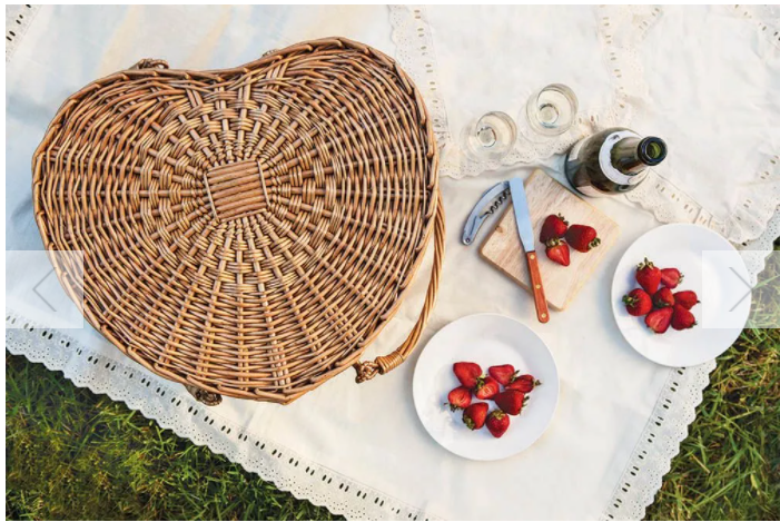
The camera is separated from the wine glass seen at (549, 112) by 1.161 m.
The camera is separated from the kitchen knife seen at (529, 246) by 1.160 m.
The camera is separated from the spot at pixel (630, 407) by 1.193 m.
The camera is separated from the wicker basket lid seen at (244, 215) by 0.975 m.
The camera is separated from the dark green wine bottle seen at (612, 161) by 1.103 m.
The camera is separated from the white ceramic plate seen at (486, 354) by 1.179 m.
